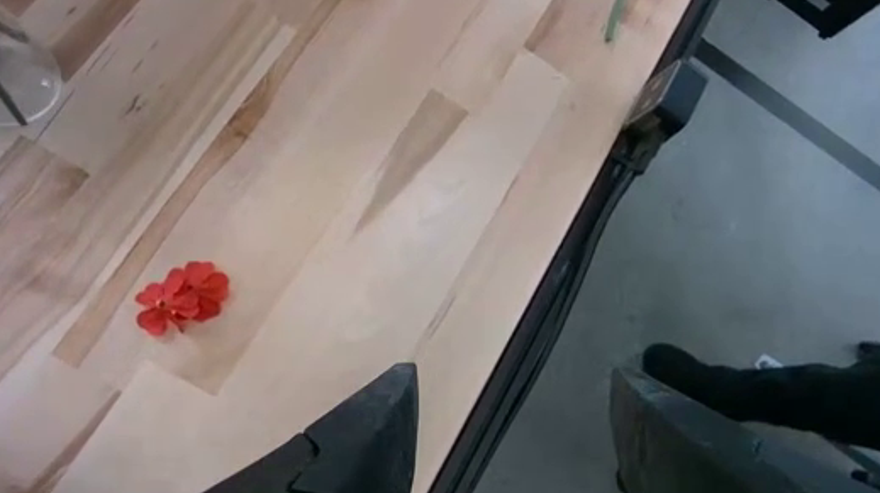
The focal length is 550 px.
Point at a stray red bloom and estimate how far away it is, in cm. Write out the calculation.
Pixel: (183, 300)
Edges: (139, 313), (228, 280)
Apparent size = √((228 − 139)² + (313 − 280)²) = 95 px
Actual size ≈ 5.2 cm
Distance = focal length × actual size ÷ apparent size = 550 × 5.2 ÷ 95 = 30.1 cm
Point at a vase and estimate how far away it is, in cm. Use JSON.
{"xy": [17, 58], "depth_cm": 32.3}
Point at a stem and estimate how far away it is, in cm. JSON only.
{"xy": [5, 100], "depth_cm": 31.8}
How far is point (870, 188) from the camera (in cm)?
154.9
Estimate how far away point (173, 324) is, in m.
0.32
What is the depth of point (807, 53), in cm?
157.1
